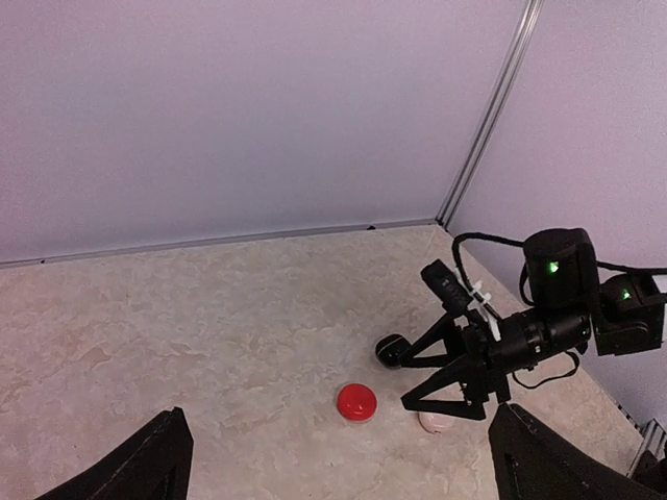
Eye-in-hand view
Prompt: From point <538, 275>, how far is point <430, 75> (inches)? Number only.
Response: 20.0

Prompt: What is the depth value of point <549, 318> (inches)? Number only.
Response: 12.3

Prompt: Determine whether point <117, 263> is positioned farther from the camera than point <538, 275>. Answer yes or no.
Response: Yes

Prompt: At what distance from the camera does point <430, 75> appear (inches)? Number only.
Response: 25.7

